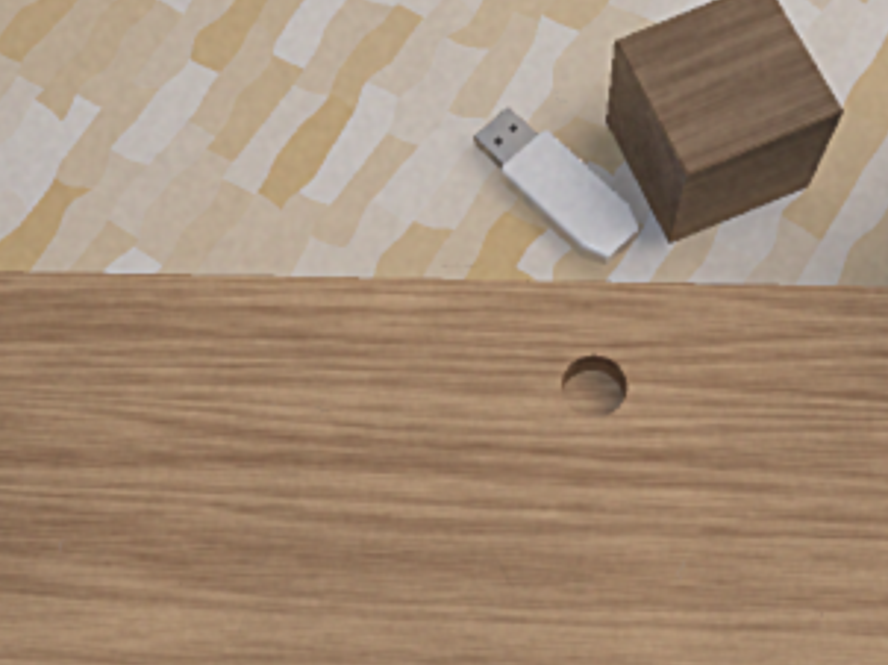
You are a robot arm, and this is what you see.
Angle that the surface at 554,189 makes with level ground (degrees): 1 degree
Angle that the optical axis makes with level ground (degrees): 70 degrees
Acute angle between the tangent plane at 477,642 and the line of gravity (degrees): 90 degrees
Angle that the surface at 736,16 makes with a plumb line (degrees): 90 degrees
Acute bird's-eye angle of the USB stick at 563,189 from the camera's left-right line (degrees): 48 degrees
